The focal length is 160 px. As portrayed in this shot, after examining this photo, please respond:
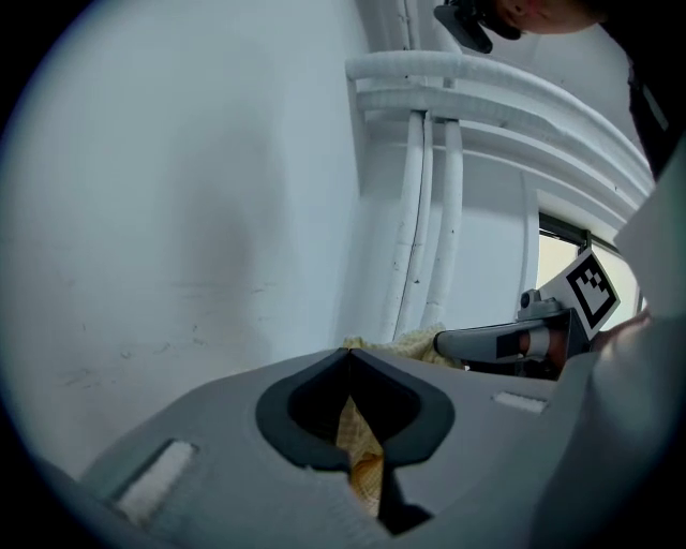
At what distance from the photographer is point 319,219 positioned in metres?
0.579

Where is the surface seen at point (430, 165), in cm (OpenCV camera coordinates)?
(40.3, -50.4, 64.7)

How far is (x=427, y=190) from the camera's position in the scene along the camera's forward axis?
65.2cm

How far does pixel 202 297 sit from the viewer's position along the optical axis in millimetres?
237

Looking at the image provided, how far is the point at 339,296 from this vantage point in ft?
3.036

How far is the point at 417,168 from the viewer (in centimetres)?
65.3

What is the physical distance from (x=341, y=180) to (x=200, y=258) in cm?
63.7

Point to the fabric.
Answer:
(361, 456)

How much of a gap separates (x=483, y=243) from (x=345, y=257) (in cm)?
79.1

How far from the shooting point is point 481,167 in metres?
0.726

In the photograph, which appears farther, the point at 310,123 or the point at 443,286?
the point at 443,286

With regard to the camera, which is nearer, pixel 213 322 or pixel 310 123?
pixel 213 322

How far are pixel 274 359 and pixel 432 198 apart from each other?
943 mm

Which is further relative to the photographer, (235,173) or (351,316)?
(351,316)

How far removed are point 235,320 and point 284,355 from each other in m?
0.272

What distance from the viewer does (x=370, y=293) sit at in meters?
0.937

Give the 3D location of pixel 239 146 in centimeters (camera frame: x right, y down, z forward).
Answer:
(-20.8, -24.3, 23.5)

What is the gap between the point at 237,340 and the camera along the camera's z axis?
0.322 metres
